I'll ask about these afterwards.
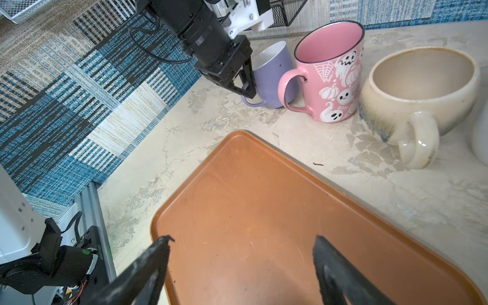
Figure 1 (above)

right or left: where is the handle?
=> Right.
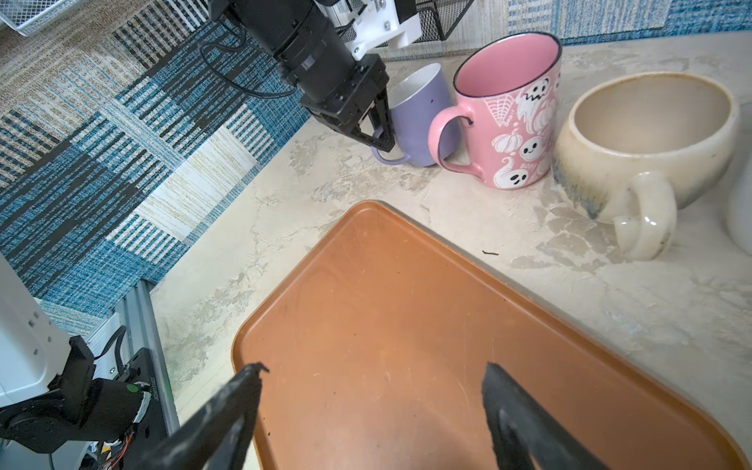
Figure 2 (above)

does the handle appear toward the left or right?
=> Right.
